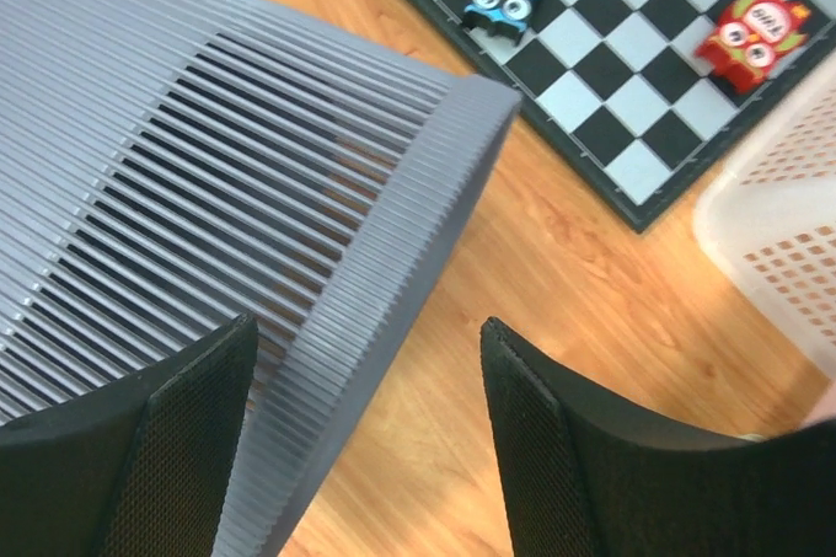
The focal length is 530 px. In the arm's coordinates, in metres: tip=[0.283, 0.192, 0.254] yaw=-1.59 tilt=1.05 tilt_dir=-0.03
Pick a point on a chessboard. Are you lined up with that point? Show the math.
Chessboard: at (641, 119)
Going straight down, the gripper lands at: (367, 328)
Gap right in the image ≈ 0.196 m
Gap up in the image ≈ 0.164 m
Image right, in the arm's axes = (cos(yaw), sin(yaw)) = (cos(-1.59), sin(-1.59)) = (-0.019, -1.000)
Image up, in the arm's axes = (-sin(yaw), cos(yaw)) = (1.000, -0.019)
Move = gap right * image right + gap up * image up = 0.196 * (-0.019, -1.000) + 0.164 * (1.000, -0.019) = (0.160, -0.199) m
Goal = tip + move = (0.283, 0.192) + (0.160, -0.199) = (0.443, -0.007) m
Distance to move = sqrt(0.160^2 + (-0.199)^2) = 0.255 m
Lined up (within 0.02 m)? 0.255 >= 0.02, so no
